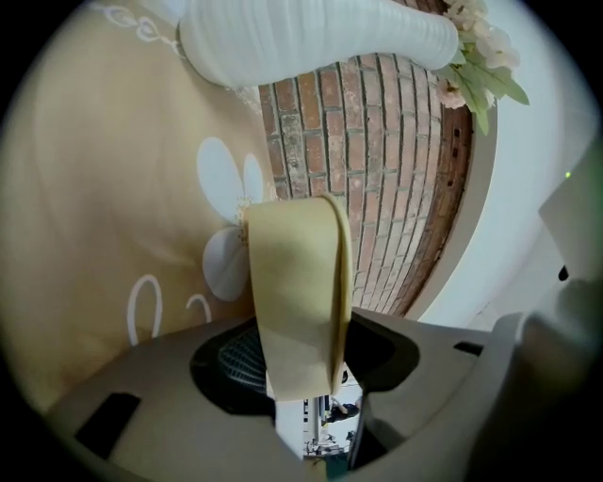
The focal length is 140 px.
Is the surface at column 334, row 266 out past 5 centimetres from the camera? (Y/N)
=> Y
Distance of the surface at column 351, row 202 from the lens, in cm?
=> about 45 centimetres
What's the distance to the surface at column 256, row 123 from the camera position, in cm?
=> about 19 centimetres
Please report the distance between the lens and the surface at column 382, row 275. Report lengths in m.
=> about 0.65 metres
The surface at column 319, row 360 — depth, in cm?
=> about 7 centimetres
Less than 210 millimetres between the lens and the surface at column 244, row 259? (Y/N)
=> Y
